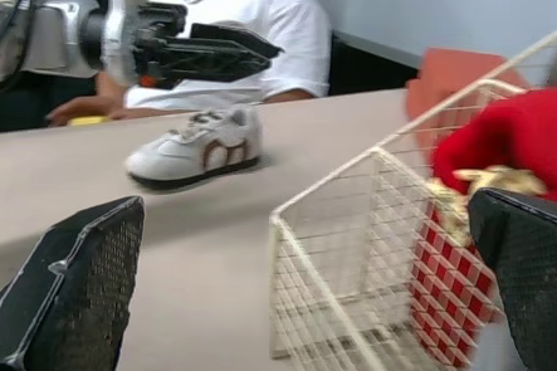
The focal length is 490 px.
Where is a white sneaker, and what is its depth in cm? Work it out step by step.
Pixel: (220, 141)
Opposite edges: (128, 167), (261, 129)
Size in pixels = √((261 − 128)² + (167 − 129)²) = 138 px
Real size ≈ 14.8 cm
Distance from the camera = focal length × real size / size in pixels = 490 × 14.8 / 138 = 52.6 cm
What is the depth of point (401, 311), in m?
0.334
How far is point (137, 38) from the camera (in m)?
0.356
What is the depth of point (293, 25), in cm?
97.0
